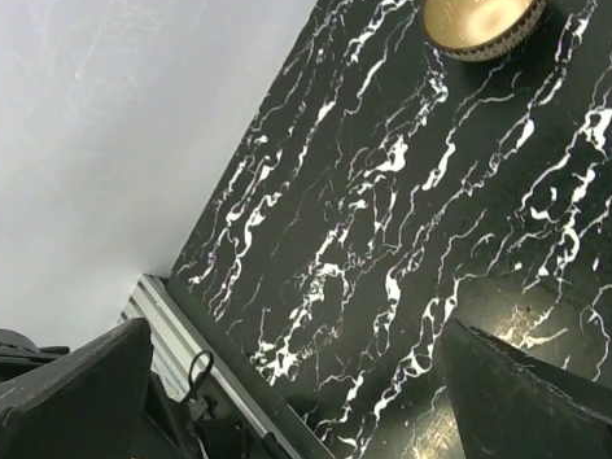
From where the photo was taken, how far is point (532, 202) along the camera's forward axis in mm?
446

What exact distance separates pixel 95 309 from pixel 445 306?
1.731 ft

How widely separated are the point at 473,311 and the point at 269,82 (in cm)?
41.9

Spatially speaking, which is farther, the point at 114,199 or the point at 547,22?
the point at 114,199

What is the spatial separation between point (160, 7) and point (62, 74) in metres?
0.136

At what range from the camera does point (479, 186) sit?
0.480 m

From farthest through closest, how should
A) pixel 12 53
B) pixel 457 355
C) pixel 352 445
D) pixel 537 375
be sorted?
pixel 12 53 > pixel 352 445 > pixel 457 355 > pixel 537 375

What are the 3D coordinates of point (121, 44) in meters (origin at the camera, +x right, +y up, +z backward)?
(-0.214, 0.213, -0.593)

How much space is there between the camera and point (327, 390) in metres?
0.527

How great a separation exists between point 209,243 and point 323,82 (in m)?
0.260

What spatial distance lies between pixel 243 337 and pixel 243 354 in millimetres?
21

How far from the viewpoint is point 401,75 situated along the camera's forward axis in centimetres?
56.5

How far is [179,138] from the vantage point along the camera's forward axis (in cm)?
69.6

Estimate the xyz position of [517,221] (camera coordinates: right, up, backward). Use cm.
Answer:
(18.7, 0.7, -45.0)

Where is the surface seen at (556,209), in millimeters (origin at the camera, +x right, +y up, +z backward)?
(212, 17, -433)

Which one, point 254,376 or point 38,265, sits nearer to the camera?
point 254,376

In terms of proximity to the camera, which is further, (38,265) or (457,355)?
(38,265)

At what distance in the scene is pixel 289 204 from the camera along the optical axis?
0.623 m

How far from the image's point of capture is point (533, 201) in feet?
1.464

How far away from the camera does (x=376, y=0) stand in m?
0.613

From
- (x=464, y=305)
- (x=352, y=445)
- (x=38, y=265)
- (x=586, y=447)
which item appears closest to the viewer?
(x=586, y=447)

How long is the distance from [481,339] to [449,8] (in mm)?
458

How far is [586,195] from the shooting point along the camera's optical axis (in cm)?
42.1
